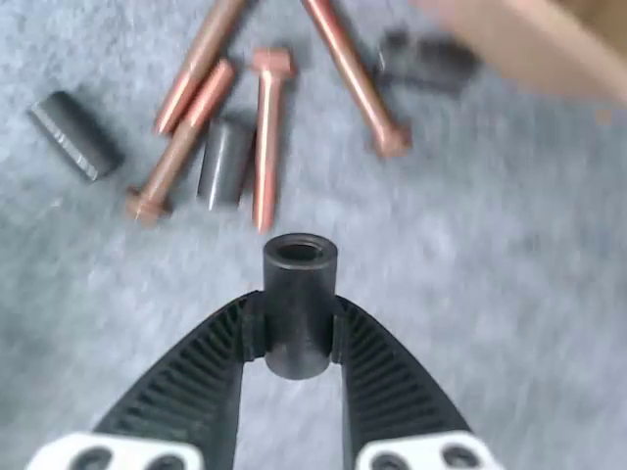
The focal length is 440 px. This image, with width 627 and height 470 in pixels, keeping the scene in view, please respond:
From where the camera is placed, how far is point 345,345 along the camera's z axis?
11.0 centimetres

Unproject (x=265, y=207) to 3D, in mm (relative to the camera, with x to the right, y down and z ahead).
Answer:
(-25, -12, 187)

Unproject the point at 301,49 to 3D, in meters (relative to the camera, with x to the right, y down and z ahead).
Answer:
(-0.008, -0.072, 0.172)

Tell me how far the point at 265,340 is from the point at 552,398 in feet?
0.622

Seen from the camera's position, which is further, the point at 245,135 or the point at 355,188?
the point at 355,188

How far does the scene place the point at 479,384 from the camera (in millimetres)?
232

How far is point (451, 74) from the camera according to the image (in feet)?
0.530

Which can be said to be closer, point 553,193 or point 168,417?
point 168,417

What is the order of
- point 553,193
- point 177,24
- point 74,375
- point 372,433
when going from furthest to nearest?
point 74,375
point 553,193
point 177,24
point 372,433

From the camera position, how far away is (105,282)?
0.209 metres

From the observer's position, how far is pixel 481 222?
0.199 m

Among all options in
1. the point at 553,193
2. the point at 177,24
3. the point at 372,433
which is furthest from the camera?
the point at 553,193

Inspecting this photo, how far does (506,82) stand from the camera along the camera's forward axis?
0.178 meters

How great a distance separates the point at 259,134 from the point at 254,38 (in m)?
0.036

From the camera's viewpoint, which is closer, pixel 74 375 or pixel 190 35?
pixel 190 35

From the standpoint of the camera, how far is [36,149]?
0.609 feet

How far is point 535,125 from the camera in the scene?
0.184m

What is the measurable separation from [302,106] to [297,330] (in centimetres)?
10.2

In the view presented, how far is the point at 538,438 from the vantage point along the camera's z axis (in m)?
0.245

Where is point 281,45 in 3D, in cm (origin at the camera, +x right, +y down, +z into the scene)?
(-1.6, -7.4, 17.2)

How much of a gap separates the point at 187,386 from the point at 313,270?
3.7 centimetres

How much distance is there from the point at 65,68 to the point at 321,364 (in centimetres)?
15.2

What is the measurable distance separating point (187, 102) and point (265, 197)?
0.048 metres
